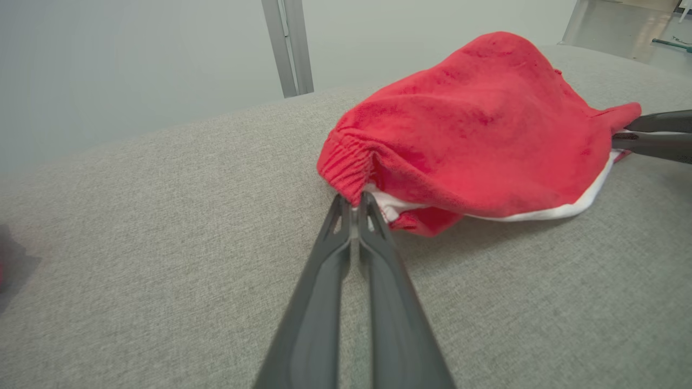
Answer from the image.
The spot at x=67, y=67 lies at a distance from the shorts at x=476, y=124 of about 26.9 inches.
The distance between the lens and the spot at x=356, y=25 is 24.1 inches.
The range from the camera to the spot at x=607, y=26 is 84.6 inches.
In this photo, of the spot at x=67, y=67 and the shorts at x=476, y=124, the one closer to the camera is the shorts at x=476, y=124.
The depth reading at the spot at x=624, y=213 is 6.9 inches.
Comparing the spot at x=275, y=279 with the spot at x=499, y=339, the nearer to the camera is the spot at x=499, y=339.
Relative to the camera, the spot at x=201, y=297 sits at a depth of 5.7 inches.
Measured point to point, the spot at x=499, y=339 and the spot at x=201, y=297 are 6.2 inches apart.
